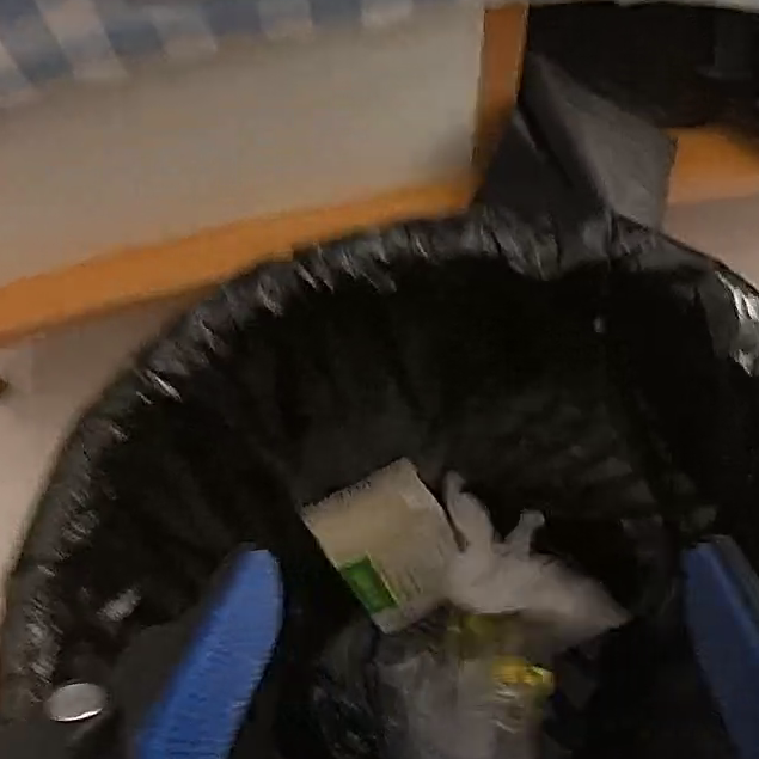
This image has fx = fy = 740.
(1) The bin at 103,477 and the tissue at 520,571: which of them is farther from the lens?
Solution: The tissue lies farther out.
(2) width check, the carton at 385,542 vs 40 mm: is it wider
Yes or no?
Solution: yes
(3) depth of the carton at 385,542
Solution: That's 350 mm.
